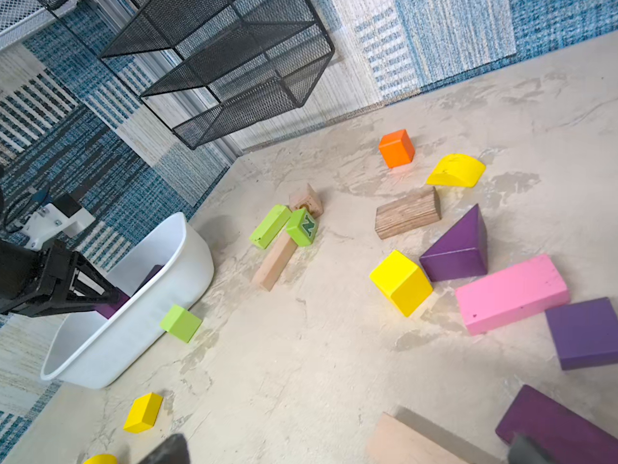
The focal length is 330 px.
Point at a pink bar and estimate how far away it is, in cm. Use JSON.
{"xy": [511, 292], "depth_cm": 20.2}
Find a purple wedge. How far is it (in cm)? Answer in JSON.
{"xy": [456, 250], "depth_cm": 22.5}
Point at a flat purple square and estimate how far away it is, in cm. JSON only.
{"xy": [588, 333], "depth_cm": 16.8}
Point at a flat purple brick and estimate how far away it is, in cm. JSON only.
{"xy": [594, 446], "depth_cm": 14.3}
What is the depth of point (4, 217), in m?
0.531
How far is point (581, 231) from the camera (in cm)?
21.8
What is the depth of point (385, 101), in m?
0.527
